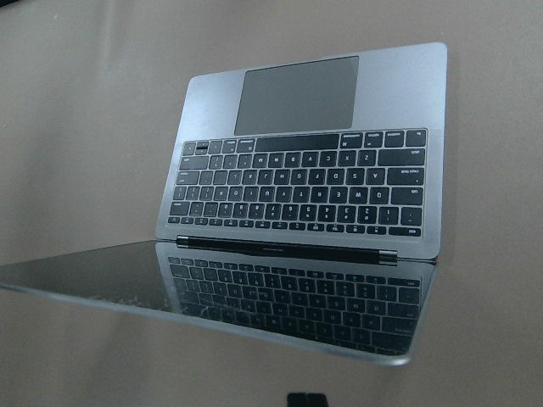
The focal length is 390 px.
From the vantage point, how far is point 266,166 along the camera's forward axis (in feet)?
1.362

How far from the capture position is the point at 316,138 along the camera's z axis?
400mm

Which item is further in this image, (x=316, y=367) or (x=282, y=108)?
(x=282, y=108)

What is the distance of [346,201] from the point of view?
367 millimetres

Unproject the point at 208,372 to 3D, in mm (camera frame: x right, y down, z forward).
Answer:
(-63, 167, 385)

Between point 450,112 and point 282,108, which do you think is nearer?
point 450,112

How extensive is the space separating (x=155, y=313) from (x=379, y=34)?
369mm

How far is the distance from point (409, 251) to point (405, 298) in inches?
4.97

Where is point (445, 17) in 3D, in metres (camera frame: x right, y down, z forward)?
(0.173, -0.185, 0.392)

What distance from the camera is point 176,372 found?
399 mm

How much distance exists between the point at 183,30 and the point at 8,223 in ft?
1.278

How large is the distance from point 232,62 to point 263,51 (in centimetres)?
4.3

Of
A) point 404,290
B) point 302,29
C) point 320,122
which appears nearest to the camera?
point 404,290

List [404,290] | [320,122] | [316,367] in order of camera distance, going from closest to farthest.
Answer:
[404,290]
[316,367]
[320,122]

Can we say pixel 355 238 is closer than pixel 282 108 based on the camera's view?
Yes

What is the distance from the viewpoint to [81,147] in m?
0.570

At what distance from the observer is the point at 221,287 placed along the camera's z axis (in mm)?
235

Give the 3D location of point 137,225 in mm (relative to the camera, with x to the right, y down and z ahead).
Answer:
(-165, 29, 480)

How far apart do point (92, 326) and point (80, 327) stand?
0.064 ft

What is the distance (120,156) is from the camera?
530mm

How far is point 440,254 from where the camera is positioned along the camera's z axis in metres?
0.329

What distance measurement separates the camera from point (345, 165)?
37.8cm

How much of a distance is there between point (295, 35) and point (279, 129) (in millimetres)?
129
